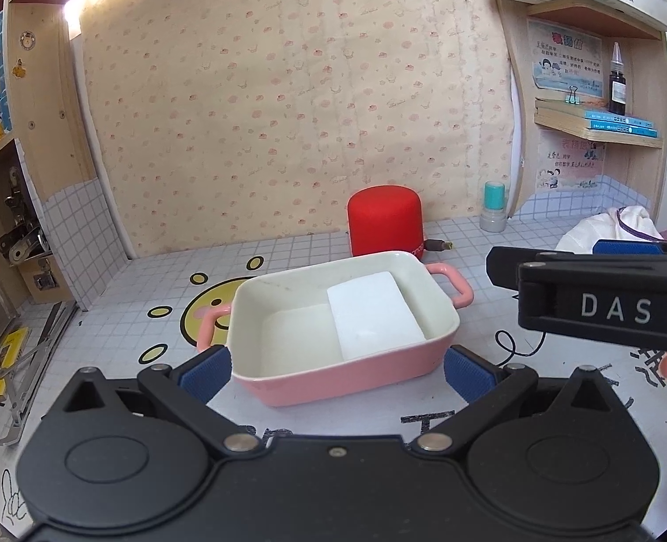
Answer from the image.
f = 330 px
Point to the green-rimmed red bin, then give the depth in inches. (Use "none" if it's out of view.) none
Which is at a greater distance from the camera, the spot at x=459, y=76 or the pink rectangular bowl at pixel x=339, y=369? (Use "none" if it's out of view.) spot at x=459, y=76
